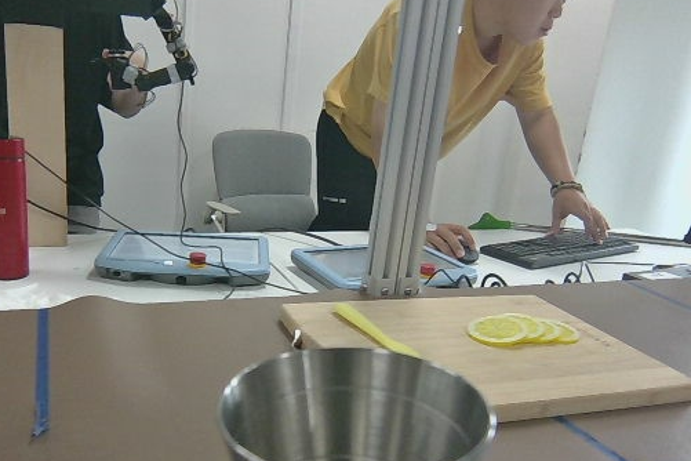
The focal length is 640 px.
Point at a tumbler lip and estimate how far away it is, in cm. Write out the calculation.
Location: (236, 449)
Endpoints: (218, 418), (495, 418)
Size in the image = 495 - 218 = 277 px
Physical size ~ 7.4 cm
Depth = focal length * physical size / size in the image = 640 * 7.4 / 277 = 17.1 cm
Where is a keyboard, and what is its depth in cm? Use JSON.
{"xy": [571, 246], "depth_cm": 148.9}
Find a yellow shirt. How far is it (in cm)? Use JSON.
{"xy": [482, 83], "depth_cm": 168.0}
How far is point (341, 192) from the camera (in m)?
1.883
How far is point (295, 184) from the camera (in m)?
2.565
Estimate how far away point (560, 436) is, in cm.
50.4
